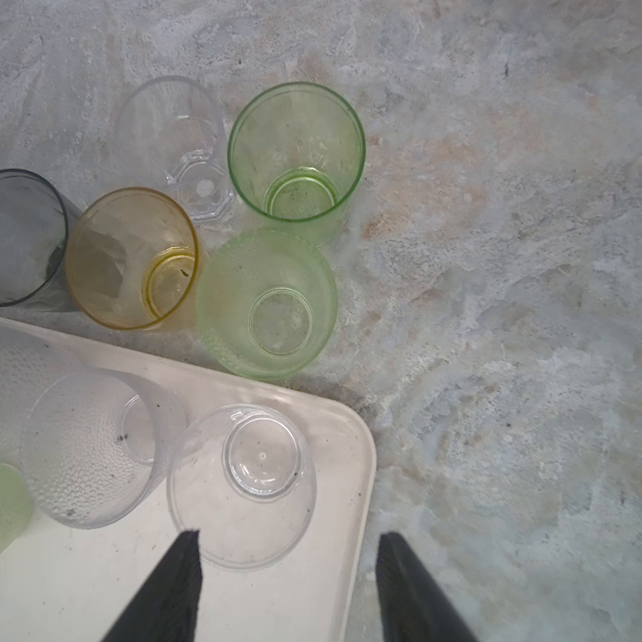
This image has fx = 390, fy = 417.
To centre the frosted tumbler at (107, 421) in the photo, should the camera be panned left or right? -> left
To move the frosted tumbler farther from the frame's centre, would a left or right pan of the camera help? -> right
